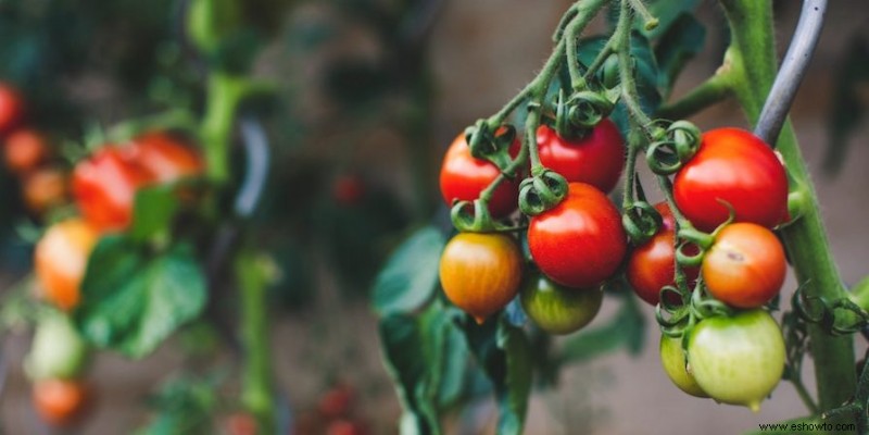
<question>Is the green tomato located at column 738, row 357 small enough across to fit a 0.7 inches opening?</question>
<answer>no</answer>
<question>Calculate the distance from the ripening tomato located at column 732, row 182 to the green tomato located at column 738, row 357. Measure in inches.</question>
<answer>2.5 inches</answer>
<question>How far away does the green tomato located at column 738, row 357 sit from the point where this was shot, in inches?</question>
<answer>17.4 inches</answer>
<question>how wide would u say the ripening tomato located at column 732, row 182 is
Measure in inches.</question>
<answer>1.6 inches</answer>
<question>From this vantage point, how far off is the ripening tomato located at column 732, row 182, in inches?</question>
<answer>17.9 inches</answer>
